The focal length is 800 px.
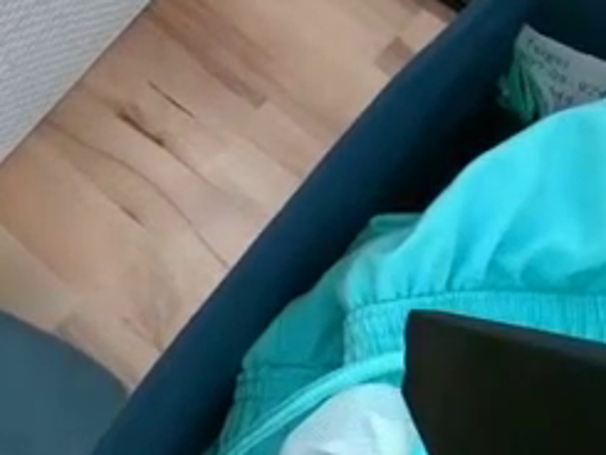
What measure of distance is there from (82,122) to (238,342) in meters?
0.170

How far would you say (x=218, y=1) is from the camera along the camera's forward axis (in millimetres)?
414

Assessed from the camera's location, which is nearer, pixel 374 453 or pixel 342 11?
pixel 374 453

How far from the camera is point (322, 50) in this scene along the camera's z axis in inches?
16.30

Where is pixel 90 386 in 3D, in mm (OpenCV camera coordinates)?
(-95, 72, 352)

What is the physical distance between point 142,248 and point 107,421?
0.266ft

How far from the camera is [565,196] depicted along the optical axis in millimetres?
267

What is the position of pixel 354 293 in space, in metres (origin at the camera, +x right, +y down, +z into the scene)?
(0.014, 0.020, 0.253)

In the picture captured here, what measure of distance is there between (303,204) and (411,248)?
0.112ft

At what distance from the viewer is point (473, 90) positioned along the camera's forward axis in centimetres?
31.9

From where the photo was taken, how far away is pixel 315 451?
0.237 meters

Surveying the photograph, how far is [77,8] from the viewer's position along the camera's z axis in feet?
1.086

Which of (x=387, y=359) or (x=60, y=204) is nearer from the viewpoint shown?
(x=387, y=359)

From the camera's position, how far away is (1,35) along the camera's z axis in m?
0.288

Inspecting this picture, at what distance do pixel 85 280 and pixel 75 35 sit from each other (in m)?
0.113

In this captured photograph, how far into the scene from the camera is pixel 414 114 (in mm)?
286

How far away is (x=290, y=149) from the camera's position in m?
0.397

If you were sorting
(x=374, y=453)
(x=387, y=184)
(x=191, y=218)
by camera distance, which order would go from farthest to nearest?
(x=191, y=218) → (x=387, y=184) → (x=374, y=453)

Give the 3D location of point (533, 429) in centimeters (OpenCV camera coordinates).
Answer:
(2.3, 2.1, 9.2)

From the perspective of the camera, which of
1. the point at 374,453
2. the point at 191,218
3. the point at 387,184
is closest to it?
the point at 374,453

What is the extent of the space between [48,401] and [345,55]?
0.728ft
